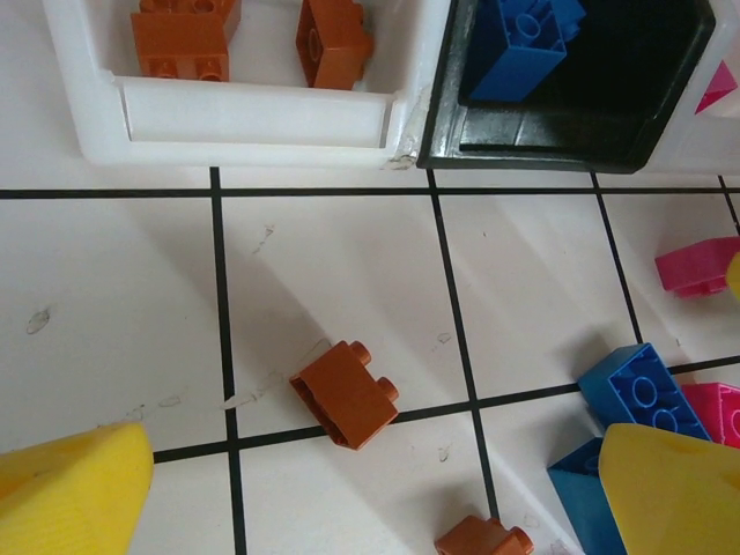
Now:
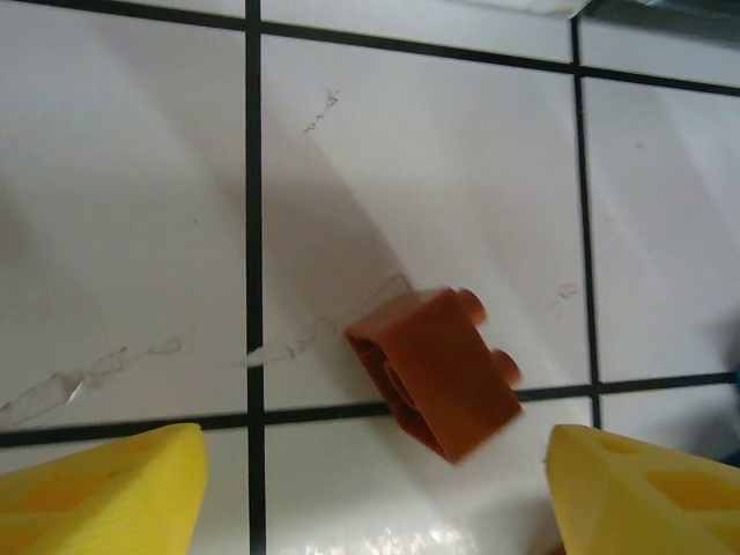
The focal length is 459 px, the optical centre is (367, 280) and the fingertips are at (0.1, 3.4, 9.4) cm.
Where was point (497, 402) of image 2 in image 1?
[381, 409]
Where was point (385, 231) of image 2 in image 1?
[311, 311]
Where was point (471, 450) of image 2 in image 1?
[366, 440]
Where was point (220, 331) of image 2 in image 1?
[205, 387]
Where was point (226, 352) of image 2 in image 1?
[210, 401]
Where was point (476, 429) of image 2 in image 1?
[369, 427]
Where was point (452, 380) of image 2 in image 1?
[350, 397]
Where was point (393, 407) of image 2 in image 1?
[326, 427]
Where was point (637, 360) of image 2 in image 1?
[504, 381]
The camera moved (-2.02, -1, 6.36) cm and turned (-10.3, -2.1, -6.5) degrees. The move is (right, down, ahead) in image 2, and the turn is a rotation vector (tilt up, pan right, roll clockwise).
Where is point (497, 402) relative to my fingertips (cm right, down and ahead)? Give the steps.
Same point in image 1: (381, 409)
Lens distortion: small
Without the rotation = (381, 409) rotated by (10.3, 2.1, 6.5) degrees = (387, 325)
Parallax in x = 387 - 497 = -110 px
Pixels from centre = 387 - 367 = 20 px
Depth = (focal length * move right - pixels from centre * move ahead) / parallax = (459 * (-2.02) - 20 * 6.36) / (-110) = (-927.18 - 127.2) / (-110) = -1054.38 / (-110) = 9.6 cm
Right of the camera = (x - centre x) * depth / focal length = (497 - 367) * 9.6 / 459 = 2.7 cm
Down from the camera = (y - centre y) * depth / focal length = (402 - 280) * 9.6 / 459 = 2.6 cm
Offset = (right, down, depth) - fingertips = (2.7, 2.6, 9.6) - (0.1, 3.4, 9.4) = (2.6, -0.8, 0.2) cm
Would closing now pinch that exact spot? maybe
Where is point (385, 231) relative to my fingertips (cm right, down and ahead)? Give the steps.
Same point in image 1: (311, 311)
Lens distortion: small
Without the rotation = (311, 311) rotated by (10.3, 2.1, 6.5) degrees = (329, 223)
Parallax in x = 329 - 385 = -56 px
Pixels from centre = 329 - 367 = -38 px
Depth = (focal length * move right - pixels from centre * move ahead) / parallax = (459 * (-2.02) - (-38) * 6.36) / (-56) = (-927.18 - (-241.68)) / (-56) = -685.5 / (-56) = 12.2 cm
Right of the camera = (x - centre x) * depth / focal length = (385 - 367) * 12.2 / 459 = 0.5 cm
Down from the camera = (y - centre y) * depth / focal length = (231 - 280) * 12.2 / 459 = -1.3 cm
Offset = (right, down, depth) - fingertips = (0.5, -1.3, 12.2) - (0.1, 3.4, 9.4) = (0.4, -4.7, 2.8) cm
Would closing now pinch that exact spot? no
